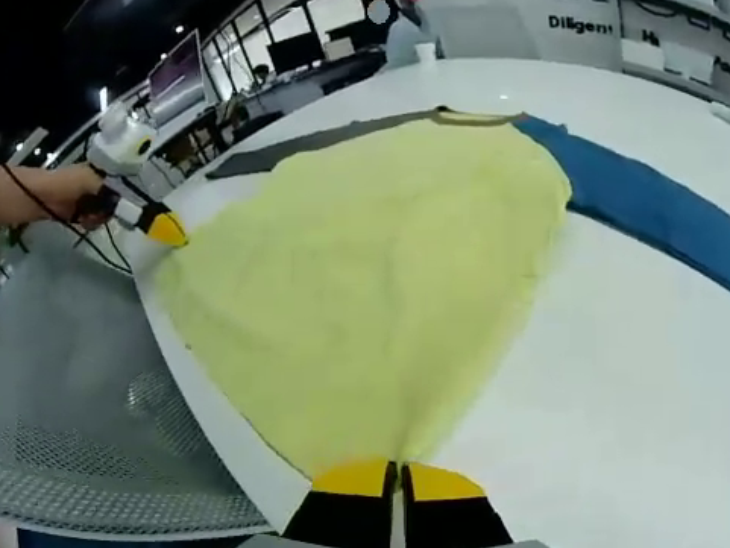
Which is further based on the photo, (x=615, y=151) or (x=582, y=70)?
(x=582, y=70)

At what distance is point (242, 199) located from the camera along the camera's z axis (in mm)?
375

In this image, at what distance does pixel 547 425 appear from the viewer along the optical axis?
4.12 inches

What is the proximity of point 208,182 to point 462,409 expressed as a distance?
0.58m

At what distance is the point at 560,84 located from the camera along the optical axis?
1.584 ft

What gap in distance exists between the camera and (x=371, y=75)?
2216mm

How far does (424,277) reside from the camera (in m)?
0.18

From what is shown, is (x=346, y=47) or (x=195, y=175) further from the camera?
(x=346, y=47)

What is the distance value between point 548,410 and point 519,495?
3.8 centimetres

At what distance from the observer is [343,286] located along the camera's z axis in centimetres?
19.7

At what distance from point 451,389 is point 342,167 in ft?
0.90

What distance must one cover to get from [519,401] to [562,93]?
22.15 inches

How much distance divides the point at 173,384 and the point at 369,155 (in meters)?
0.29

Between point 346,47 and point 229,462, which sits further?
point 346,47

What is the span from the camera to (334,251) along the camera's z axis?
224 mm

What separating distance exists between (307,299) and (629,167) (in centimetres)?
30.7

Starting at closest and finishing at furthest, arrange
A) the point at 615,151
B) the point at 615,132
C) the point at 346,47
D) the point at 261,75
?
the point at 615,151 → the point at 615,132 → the point at 346,47 → the point at 261,75

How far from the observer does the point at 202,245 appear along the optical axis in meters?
0.32

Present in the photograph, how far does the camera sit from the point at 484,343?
0.14 m

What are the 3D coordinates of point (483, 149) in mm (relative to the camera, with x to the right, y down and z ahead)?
(113, -126, 286)

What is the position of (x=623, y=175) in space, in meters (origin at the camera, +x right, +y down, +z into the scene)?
(0.224, -0.098, 0.209)

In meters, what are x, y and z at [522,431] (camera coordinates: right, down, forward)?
(0.063, 0.063, 0.107)

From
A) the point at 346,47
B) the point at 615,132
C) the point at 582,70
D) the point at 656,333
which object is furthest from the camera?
the point at 346,47
